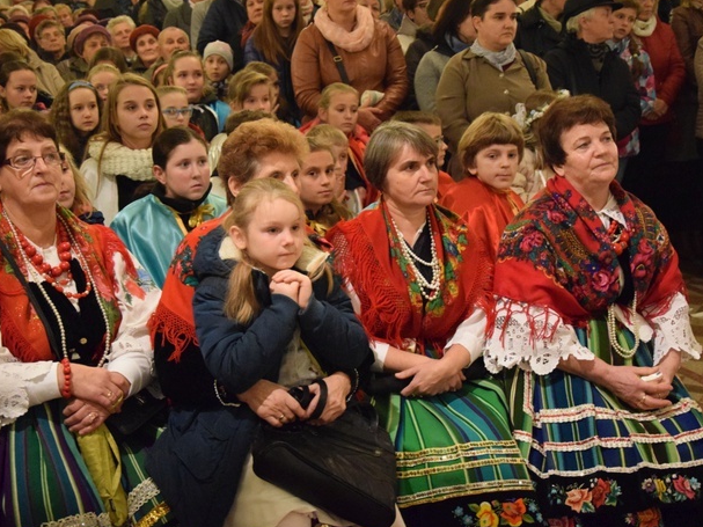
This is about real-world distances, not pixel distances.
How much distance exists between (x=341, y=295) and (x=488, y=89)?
7.83ft

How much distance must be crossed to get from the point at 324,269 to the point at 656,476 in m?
1.13

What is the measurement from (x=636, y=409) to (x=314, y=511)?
1.06m

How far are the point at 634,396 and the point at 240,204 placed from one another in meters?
1.30

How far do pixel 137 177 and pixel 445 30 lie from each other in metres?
2.02

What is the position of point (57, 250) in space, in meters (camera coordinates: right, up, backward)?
(-0.88, 0.04, -2.78)

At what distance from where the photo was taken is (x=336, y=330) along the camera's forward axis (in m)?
2.49

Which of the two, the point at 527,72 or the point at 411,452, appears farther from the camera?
the point at 527,72

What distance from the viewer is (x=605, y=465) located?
2.74m

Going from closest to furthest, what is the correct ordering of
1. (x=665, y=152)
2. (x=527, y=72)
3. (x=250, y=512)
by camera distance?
(x=250, y=512) < (x=527, y=72) < (x=665, y=152)

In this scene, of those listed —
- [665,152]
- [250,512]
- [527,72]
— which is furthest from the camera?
[665,152]

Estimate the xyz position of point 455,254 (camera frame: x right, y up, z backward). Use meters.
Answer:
(0.33, 0.03, -3.01)

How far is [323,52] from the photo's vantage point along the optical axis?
516 cm

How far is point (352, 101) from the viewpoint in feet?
15.3

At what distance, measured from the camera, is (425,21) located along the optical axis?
19.9ft

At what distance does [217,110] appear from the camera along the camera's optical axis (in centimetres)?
538

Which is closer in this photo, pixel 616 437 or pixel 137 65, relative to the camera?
pixel 616 437

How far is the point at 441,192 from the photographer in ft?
13.3

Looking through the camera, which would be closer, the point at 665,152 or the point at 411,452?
the point at 411,452

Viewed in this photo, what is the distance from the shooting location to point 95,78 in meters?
5.37

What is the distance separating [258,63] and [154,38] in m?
2.13

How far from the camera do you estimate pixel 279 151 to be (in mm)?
2872

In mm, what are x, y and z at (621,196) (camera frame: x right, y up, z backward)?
(858, 214, -3025)
